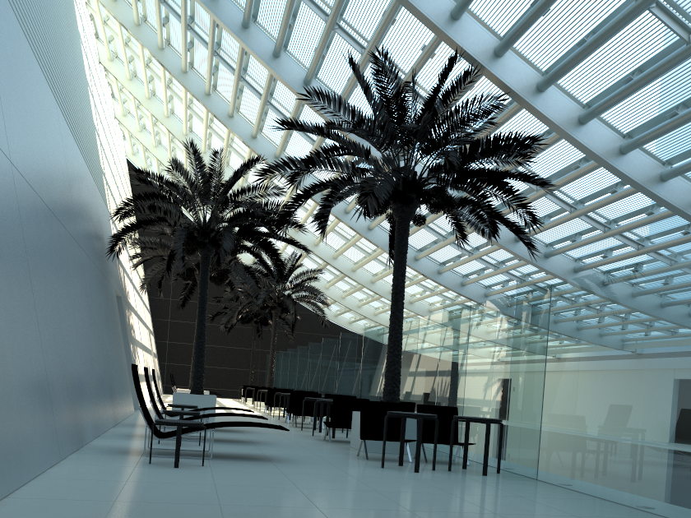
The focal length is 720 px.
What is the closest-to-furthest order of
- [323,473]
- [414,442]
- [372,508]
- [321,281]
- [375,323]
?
[372,508], [323,473], [414,442], [321,281], [375,323]

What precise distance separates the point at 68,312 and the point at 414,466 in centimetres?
537

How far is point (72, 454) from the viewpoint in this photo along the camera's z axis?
850cm

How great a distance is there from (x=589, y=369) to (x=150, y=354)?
26776 millimetres

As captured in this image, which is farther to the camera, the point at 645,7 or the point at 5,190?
the point at 645,7

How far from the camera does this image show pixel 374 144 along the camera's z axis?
12702mm

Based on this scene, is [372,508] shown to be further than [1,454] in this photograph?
Yes

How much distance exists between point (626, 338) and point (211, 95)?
1928cm

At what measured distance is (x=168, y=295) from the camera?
136ft

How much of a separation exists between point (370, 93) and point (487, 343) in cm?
452

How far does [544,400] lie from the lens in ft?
30.7

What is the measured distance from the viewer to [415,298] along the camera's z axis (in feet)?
100

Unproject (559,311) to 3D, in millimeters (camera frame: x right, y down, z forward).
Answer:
(2802, 672, 9339)

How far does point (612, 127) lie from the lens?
13618 millimetres

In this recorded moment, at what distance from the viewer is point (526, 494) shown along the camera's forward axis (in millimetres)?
7638

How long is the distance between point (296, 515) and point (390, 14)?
430 inches

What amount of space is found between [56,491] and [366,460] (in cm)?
527

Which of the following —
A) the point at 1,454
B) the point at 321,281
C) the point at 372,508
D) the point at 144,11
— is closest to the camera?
the point at 1,454

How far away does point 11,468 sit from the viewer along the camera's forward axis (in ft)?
18.7

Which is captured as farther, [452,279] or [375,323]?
[375,323]

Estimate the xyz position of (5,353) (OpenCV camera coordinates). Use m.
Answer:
(-2.94, 0.82, 6.26)

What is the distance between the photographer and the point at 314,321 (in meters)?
43.1

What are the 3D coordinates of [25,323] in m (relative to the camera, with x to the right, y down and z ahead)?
(-3.21, 0.65, 7.30)
